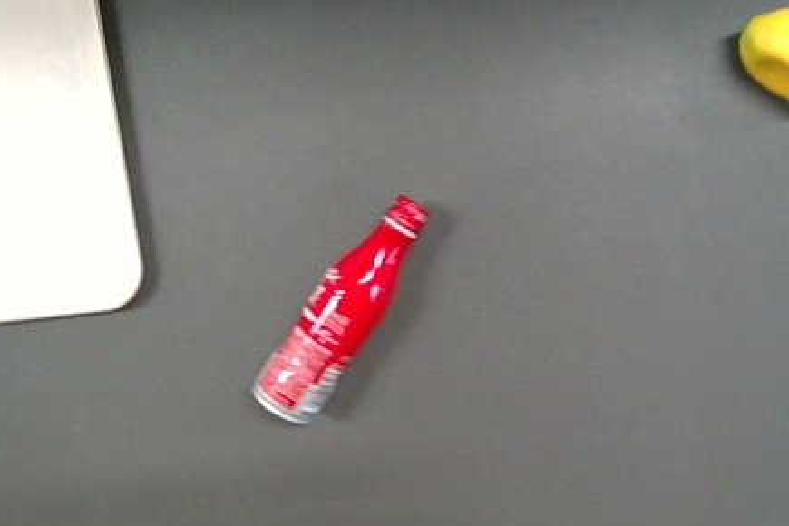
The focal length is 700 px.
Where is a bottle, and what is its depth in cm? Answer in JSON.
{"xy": [347, 303], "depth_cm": 51.0}
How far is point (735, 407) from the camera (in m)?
0.552
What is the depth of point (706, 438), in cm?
55.7
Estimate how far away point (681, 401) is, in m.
0.554
